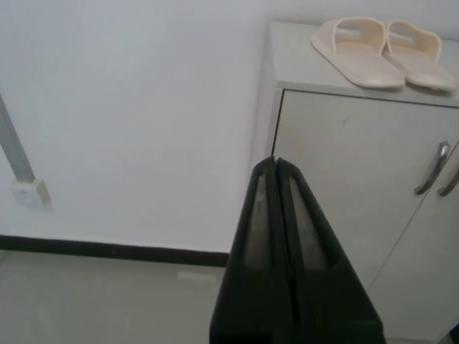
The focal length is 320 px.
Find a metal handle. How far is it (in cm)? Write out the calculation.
Pixel: (439, 162)
Edge pixels: (420, 194), (448, 143)
Apparent size = sqrt((448 - 420)^2 + (194 - 143)^2) = 58 px
True size: about 7.8 cm
Depth = focal length * true size / apparent size = 320 * 7.8 / 58 = 43.0 cm
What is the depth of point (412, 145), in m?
0.403
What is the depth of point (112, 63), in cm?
60.1
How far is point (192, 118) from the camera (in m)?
0.669
